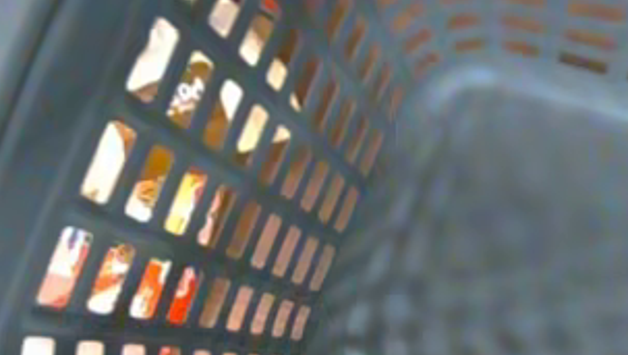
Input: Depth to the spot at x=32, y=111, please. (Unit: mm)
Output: about 169 millimetres
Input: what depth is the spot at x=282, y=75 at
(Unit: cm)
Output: about 28.1 centimetres
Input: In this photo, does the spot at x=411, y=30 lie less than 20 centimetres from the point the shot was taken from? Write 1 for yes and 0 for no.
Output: 0
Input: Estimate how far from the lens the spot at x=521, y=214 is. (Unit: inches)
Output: about 14.7 inches
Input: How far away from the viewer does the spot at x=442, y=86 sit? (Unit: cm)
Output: about 40.1 centimetres
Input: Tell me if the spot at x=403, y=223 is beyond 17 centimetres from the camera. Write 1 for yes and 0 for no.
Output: 1
